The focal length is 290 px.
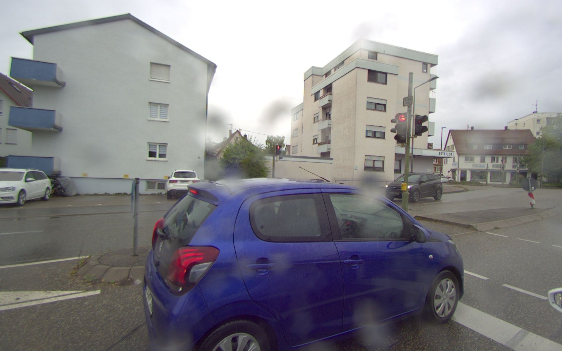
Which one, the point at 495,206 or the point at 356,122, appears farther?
the point at 356,122

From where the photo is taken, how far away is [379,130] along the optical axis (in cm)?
3059

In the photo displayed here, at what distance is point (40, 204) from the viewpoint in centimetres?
1145

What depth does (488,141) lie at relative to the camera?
67.2 m

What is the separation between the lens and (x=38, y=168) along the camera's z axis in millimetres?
16567

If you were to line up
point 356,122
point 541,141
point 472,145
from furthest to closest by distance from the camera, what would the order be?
point 472,145 > point 541,141 > point 356,122

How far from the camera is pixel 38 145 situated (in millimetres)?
17487

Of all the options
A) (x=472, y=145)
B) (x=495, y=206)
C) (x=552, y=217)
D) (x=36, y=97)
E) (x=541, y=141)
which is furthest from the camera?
(x=472, y=145)

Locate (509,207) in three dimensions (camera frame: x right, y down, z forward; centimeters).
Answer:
(941, 118, 1196)

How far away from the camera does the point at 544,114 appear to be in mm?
66936

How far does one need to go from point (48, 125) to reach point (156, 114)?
5.92 m

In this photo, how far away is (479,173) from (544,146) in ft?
47.1

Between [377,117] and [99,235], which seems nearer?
[99,235]

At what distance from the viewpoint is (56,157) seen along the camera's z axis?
1758cm

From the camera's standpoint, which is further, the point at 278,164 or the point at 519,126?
the point at 519,126

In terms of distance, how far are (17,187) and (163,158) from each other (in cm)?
907

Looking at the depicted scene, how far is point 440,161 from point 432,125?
49118mm

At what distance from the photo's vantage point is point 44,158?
16662mm

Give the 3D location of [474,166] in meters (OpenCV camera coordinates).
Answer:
(44.51, -2.56, 66.96)

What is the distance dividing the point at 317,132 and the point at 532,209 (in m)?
26.4

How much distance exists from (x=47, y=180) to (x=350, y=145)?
24.3 metres

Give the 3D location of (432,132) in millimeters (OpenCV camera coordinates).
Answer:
(18039, -5307, 34877)

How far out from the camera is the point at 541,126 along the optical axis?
5861cm
